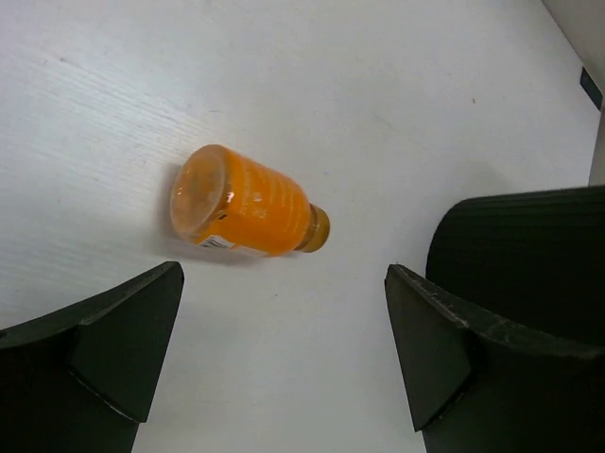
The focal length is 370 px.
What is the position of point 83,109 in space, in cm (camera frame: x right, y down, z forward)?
(-13.3, -7.6, 23.1)

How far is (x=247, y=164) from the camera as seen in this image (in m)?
0.223

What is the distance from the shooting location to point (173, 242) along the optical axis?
0.872ft

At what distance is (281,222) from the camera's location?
23.9 cm

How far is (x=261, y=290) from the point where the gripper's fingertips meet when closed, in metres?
0.163

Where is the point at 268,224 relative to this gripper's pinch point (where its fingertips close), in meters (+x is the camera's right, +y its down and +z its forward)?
(-0.011, -0.020, 0.083)

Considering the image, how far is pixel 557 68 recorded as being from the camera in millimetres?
575

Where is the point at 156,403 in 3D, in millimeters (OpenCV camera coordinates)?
(-100, 125, 265)

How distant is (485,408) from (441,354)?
0.83 inches

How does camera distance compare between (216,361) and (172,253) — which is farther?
(216,361)

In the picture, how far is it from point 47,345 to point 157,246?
19.5cm

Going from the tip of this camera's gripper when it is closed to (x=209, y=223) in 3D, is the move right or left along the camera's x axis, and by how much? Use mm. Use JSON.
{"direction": "left", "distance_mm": 44}

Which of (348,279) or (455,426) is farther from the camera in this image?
(348,279)

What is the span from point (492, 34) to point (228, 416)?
535mm

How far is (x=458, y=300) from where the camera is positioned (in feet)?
0.337

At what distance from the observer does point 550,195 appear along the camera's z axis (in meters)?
0.359

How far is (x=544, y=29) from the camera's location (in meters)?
0.545

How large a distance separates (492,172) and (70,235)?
486 mm

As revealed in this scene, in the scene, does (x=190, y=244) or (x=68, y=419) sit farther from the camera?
(x=190, y=244)

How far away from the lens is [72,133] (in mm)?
228

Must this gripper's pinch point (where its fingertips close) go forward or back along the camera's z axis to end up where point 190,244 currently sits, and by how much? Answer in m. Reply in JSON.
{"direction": "forward", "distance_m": 0.124}

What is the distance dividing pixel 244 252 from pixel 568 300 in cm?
26.4

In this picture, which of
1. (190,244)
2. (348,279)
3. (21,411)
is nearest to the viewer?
(21,411)

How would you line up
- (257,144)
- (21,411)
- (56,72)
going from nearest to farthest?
(21,411), (56,72), (257,144)

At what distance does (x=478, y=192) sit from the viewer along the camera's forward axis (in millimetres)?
474

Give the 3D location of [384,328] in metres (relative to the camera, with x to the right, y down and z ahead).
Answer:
(0.094, 0.104, 0.390)

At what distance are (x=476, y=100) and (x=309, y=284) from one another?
12.82 inches
